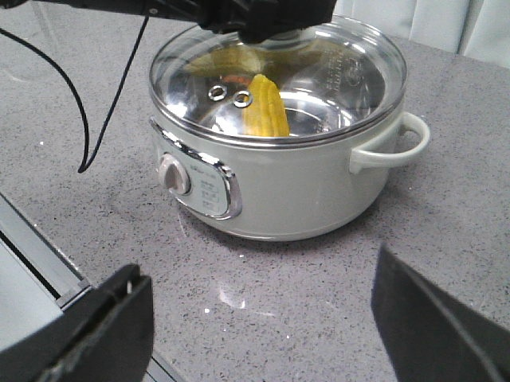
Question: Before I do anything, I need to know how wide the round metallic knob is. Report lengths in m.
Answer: 0.036 m.

